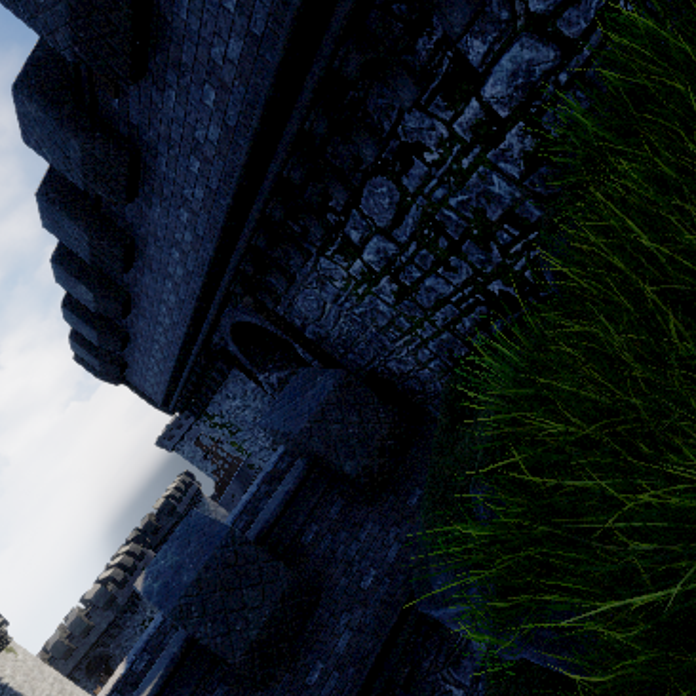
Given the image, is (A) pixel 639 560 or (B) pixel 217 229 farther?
(B) pixel 217 229

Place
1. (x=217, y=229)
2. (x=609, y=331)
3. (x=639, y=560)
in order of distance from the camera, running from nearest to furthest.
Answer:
(x=639, y=560) < (x=609, y=331) < (x=217, y=229)

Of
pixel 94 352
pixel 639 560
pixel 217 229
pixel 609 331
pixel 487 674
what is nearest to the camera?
pixel 639 560

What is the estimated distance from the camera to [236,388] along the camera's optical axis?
17006 mm

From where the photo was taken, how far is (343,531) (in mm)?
10173

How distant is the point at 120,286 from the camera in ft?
46.4

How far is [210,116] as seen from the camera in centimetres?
715

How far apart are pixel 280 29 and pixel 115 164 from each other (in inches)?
169

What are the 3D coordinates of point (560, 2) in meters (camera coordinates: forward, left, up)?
(4.63, -1.73, 2.82)

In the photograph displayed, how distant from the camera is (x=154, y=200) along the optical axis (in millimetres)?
9741

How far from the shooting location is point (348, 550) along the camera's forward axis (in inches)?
399

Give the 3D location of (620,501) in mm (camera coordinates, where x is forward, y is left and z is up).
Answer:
(2870, -1293, -711)

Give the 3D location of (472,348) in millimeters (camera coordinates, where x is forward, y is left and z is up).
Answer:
(8721, -1816, 16)

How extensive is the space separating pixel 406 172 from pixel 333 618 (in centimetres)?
690

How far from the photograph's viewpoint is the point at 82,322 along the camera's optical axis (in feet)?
54.5

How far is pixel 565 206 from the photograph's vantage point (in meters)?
4.52

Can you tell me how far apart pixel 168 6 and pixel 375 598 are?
28.7 feet

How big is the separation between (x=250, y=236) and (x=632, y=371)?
6871 mm

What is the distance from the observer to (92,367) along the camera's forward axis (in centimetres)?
2166

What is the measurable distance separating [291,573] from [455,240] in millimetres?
5416

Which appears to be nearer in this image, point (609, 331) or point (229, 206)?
point (609, 331)

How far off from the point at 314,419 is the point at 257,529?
1.91 metres

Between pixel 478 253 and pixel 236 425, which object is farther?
pixel 236 425
